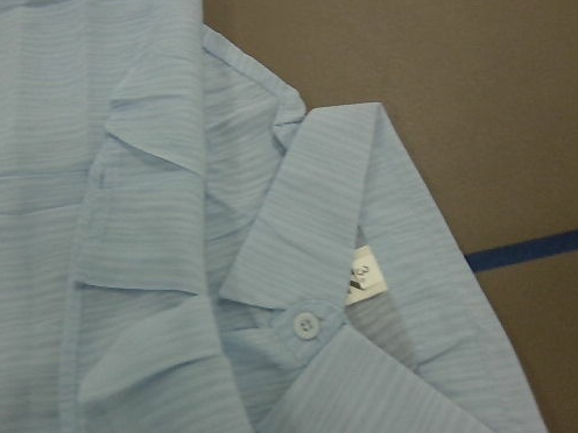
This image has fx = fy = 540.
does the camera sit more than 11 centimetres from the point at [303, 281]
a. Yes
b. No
a. Yes
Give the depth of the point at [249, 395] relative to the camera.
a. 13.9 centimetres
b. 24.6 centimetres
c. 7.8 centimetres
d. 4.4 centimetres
b. 24.6 centimetres
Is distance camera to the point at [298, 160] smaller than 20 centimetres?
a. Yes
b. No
b. No
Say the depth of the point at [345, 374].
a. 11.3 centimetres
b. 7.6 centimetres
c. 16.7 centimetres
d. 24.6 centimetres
d. 24.6 centimetres
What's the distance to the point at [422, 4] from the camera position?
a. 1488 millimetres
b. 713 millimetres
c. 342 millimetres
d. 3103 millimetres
c. 342 millimetres
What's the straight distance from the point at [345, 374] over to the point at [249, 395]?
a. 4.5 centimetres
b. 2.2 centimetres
a. 4.5 centimetres
